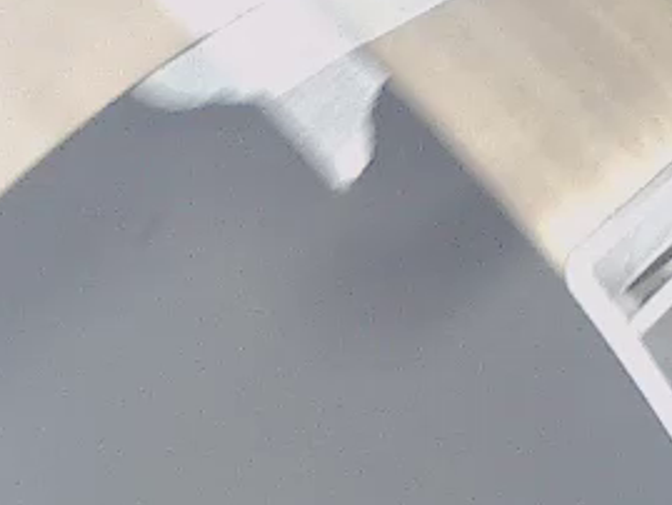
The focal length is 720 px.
Guess how far the spot at pixel (86, 346) is from the lens. I need it in m. Answer: Somewhere near 0.174 m.
How far away from the viewer does the spot at pixel (61, 181) sit, in m? Answer: Around 0.184 m.
What is the distance between the camera and the spot at pixel (623, 153), in m? Answer: Looks like 0.193 m.
Estimate depth: the spot at pixel (503, 211). I need it in m. Answer: That's 0.187 m.
How far does the spot at pixel (236, 408) lie from the point of view of this shot, in m? Answer: Close to 0.173 m.
